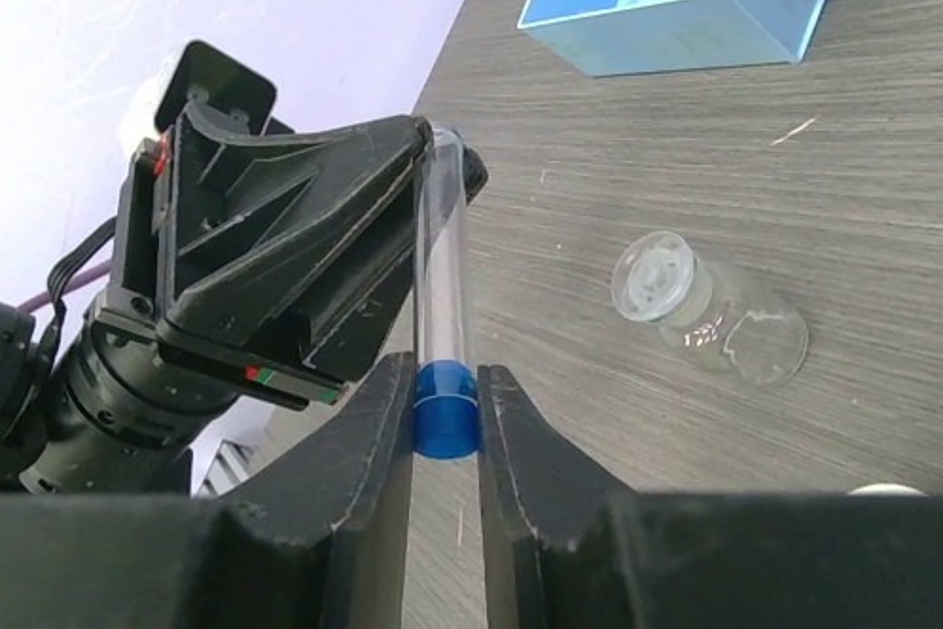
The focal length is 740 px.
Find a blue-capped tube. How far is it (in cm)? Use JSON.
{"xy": [447, 412], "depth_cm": 13.2}
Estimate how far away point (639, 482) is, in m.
0.37
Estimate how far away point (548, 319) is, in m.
0.47
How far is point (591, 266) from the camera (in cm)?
45.3
